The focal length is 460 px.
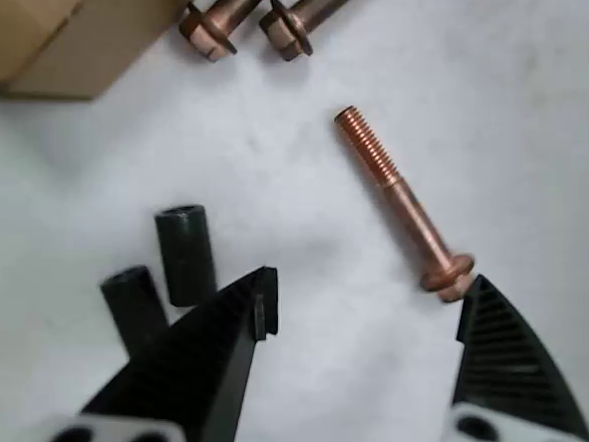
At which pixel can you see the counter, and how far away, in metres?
(539,97), 0.146 metres

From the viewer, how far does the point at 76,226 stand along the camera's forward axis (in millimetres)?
167

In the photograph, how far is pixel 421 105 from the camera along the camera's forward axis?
5.87 inches

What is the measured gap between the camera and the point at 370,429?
185mm

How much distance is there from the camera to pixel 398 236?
162 mm

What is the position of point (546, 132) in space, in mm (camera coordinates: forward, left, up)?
(149, -82, 29)

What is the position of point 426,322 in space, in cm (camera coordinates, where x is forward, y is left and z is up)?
(17.0, -4.9, -3.8)

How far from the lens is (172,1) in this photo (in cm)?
13.6

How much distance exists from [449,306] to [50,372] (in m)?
0.159

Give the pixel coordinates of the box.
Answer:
(37, 37)

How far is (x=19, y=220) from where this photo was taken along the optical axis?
0.168m

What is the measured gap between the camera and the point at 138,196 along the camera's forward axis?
0.163 m

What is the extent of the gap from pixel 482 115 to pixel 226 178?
0.088 metres

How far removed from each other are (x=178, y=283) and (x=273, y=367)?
0.053 m

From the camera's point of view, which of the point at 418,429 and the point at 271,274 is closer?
the point at 271,274

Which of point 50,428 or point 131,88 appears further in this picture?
point 131,88

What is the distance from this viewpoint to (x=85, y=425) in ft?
0.245

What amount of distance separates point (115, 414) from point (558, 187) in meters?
0.148
